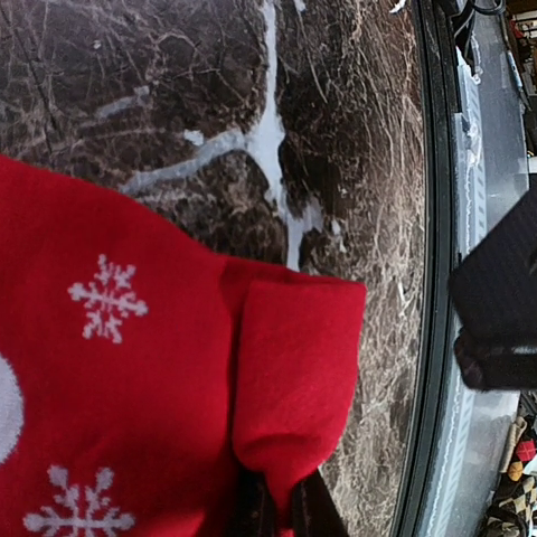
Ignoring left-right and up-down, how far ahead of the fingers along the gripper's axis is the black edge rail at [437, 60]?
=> about 18.4 centimeters
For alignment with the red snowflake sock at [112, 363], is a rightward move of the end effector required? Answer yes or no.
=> no
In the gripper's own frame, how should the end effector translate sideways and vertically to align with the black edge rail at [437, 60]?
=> right: 10.4 centimeters and up: 12.6 centimeters
